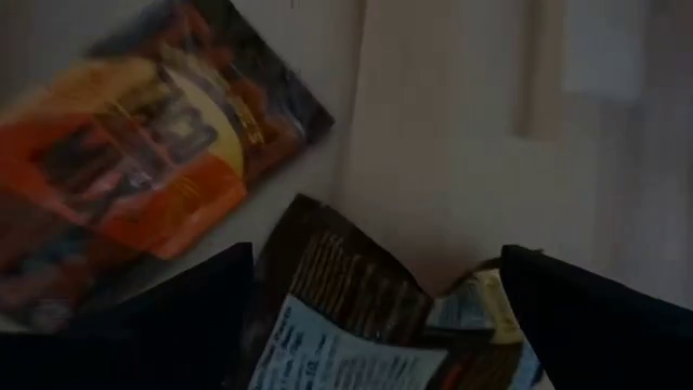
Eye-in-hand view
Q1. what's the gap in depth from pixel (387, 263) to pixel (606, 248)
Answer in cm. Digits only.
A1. 4.4

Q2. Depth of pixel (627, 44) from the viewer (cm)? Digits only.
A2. 17.1

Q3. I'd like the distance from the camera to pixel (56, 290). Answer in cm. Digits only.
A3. 11.4

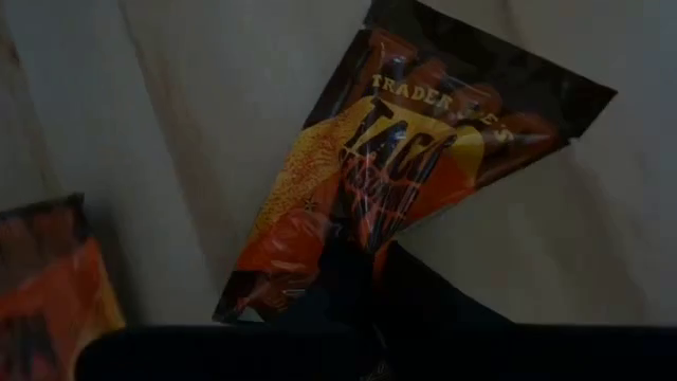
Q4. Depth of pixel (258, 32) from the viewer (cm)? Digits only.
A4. 13.1

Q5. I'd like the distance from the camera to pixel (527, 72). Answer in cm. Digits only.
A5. 11.8

